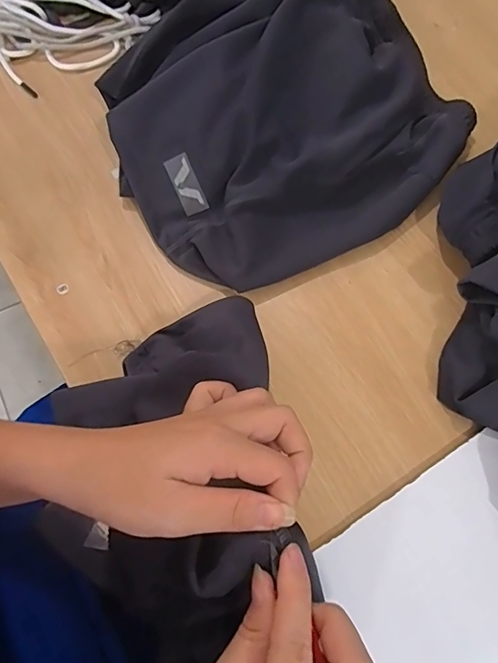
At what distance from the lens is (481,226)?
0.408 metres

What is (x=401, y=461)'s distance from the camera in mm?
403

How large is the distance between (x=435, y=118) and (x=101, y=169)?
1.191 ft

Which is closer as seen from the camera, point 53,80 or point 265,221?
point 265,221

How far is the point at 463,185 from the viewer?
44.1cm

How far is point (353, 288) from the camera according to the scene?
45.3 cm

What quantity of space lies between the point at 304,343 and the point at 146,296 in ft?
0.533

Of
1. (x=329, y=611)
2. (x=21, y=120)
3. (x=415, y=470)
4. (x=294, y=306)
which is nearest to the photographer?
(x=329, y=611)

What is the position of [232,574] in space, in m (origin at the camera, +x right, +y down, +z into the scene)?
(-0.008, 0.125, 0.242)

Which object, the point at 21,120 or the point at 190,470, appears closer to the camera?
the point at 190,470

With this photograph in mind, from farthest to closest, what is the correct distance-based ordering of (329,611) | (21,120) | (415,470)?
(21,120) → (415,470) → (329,611)

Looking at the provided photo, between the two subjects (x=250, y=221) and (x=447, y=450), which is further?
(x=250, y=221)

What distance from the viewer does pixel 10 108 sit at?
21.60 inches

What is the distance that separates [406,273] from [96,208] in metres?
0.333

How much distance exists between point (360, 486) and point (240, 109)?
0.364 metres

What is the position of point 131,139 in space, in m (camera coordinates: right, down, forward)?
(-0.118, -0.196, 0.474)

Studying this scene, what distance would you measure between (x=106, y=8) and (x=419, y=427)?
0.593 m

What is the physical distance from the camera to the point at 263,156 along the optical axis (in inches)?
17.49

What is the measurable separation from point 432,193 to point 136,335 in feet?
1.121

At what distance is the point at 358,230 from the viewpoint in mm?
453

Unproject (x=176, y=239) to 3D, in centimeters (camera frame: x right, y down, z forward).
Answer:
(-7.2, -9.4, 47.5)

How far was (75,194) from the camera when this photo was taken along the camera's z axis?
508 millimetres

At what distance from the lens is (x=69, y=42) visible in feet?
1.843
